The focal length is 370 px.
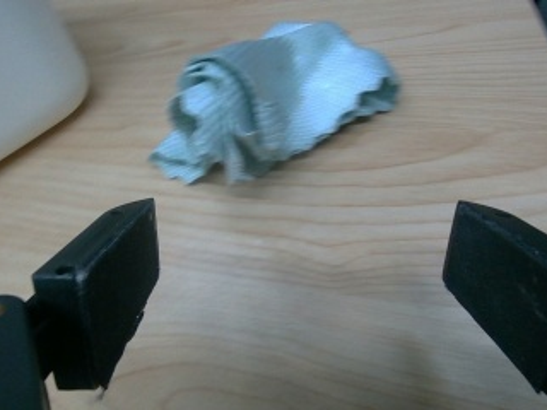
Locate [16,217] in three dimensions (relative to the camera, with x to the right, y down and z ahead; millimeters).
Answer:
(-126, 6, 177)

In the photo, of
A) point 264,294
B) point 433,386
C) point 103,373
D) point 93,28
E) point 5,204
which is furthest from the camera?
point 93,28

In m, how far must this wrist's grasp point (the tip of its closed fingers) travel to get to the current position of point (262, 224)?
0.042

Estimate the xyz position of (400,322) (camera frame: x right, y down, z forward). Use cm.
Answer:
(4.1, 3.8, 12.1)

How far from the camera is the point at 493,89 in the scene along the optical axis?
183 millimetres

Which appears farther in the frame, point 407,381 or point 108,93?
point 108,93

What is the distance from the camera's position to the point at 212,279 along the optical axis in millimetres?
141

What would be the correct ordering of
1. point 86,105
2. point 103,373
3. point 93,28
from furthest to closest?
point 93,28 → point 86,105 → point 103,373

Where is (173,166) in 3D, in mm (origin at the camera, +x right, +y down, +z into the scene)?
(-48, -18, 176)

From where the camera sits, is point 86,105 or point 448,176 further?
point 86,105

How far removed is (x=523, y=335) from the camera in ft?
0.232

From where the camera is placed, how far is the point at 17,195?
187mm

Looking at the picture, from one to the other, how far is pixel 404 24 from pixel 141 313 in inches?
9.14

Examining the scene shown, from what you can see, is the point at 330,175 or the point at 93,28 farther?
the point at 93,28

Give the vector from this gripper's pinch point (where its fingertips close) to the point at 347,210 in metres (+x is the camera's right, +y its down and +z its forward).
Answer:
(0.024, -0.004, 0.038)

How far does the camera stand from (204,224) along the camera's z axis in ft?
0.518

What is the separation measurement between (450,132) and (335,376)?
0.119 m

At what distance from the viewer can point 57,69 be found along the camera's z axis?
20.2cm

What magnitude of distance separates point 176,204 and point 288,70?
3.43 inches

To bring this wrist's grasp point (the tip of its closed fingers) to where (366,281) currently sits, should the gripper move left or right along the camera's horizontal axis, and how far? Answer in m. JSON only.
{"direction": "right", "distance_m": 0.027}

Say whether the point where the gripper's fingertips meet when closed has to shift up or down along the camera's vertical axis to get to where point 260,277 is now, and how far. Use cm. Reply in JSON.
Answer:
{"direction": "down", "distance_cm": 2.0}

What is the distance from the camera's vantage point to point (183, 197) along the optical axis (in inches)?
6.67

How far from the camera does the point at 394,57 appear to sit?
213 millimetres

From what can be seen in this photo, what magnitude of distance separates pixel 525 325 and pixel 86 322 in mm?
80

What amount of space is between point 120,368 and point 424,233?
0.118 metres

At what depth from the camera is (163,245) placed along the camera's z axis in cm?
15.4

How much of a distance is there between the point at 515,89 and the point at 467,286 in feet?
0.457
